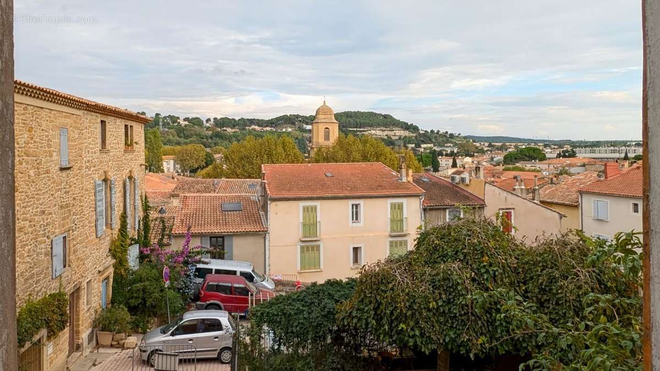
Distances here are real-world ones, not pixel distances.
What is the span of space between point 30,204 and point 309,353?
20.8 feet

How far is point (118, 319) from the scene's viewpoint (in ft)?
46.3

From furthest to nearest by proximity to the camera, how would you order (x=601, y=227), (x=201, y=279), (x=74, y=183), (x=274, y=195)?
(x=601, y=227)
(x=274, y=195)
(x=201, y=279)
(x=74, y=183)

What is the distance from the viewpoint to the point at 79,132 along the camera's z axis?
12.5m

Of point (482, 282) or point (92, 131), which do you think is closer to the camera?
point (482, 282)

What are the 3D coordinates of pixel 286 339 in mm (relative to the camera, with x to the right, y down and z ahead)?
(-970, 3428, 11047)

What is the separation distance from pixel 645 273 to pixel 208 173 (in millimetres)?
53110

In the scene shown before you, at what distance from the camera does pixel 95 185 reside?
44.8 feet

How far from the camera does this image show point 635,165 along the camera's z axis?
29906 millimetres

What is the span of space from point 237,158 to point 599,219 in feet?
105

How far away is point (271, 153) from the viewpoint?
46.8 m

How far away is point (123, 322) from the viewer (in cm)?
1409

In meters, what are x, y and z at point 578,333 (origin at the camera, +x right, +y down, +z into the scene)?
(2.24, 1.34, 4.50)

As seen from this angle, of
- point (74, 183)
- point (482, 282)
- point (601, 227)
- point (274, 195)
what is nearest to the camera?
point (482, 282)

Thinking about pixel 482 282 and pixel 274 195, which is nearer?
pixel 482 282

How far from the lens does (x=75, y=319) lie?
12.6 meters

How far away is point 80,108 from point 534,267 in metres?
11.3

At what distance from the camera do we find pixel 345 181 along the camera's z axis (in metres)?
24.6

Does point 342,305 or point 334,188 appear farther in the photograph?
point 334,188

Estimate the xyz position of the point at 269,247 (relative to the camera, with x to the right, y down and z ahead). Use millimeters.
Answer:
(-2749, 2837, 22734)

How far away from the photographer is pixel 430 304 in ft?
30.8

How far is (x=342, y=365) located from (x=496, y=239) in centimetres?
421

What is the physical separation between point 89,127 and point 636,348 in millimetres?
13323
